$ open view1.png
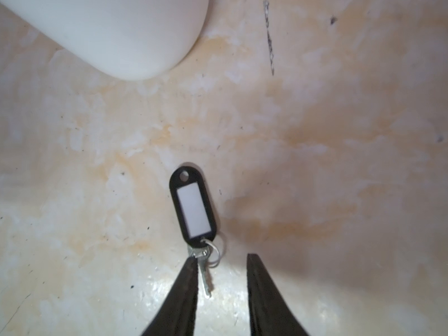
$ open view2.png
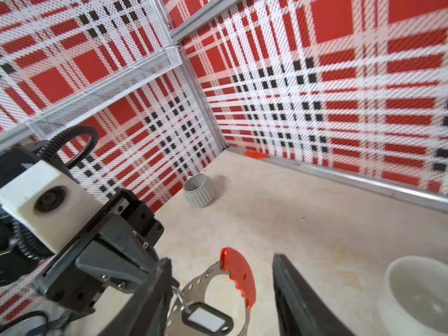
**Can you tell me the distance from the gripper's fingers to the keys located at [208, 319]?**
3.1 in

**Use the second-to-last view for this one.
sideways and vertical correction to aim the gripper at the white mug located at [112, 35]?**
left by 1.9 in / up by 3.9 in

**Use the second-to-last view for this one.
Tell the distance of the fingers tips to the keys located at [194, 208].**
1.5 in

